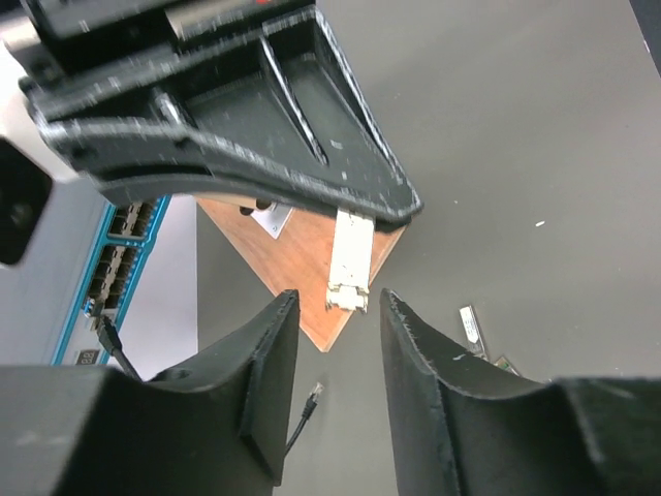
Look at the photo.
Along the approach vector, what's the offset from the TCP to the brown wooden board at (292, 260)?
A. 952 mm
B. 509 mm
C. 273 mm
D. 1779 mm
C.
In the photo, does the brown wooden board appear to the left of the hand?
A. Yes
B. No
A.
